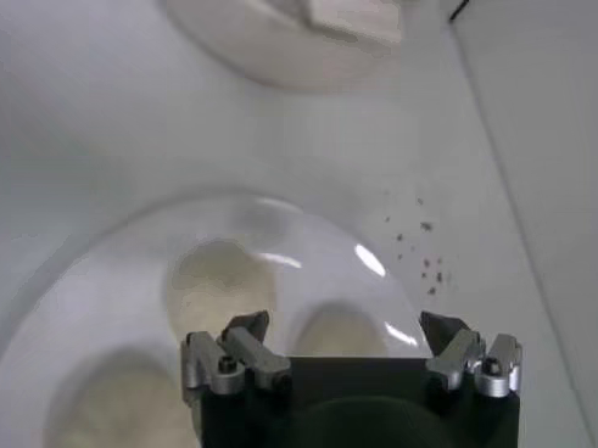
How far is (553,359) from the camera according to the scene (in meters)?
0.403

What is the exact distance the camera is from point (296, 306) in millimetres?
327

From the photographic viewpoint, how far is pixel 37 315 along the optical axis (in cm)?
26.1

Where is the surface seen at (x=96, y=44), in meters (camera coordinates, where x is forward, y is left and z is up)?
(0.331, 0.162, 0.144)

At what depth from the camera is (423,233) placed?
15.26 inches

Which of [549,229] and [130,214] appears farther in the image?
[549,229]

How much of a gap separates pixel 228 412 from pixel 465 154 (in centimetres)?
38.8

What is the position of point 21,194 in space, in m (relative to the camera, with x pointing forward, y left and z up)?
(0.289, 0.192, 0.021)

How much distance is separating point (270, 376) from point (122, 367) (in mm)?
176

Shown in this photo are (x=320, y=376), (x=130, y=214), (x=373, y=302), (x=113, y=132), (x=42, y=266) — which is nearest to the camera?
(x=320, y=376)

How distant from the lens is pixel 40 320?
0.262m

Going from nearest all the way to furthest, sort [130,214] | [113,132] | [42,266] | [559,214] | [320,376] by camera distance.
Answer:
[320,376], [42,266], [130,214], [113,132], [559,214]

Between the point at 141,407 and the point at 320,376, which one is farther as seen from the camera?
the point at 141,407

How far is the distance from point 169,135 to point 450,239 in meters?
0.280

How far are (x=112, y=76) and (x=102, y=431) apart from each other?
10.31 inches

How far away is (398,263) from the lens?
0.370 meters

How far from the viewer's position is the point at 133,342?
0.284 m

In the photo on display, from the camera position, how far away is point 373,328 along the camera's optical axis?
342 mm

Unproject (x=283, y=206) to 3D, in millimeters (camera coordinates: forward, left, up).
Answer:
(335, 12, 15)

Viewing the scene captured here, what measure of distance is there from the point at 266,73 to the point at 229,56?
3.5 cm

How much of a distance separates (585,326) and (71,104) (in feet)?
1.775

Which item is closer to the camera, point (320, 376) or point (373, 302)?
point (320, 376)

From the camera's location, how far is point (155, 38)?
0.348m
